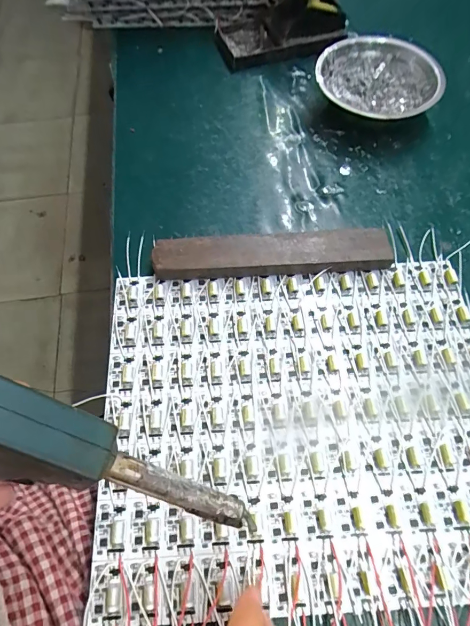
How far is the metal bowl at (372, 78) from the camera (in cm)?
39.8
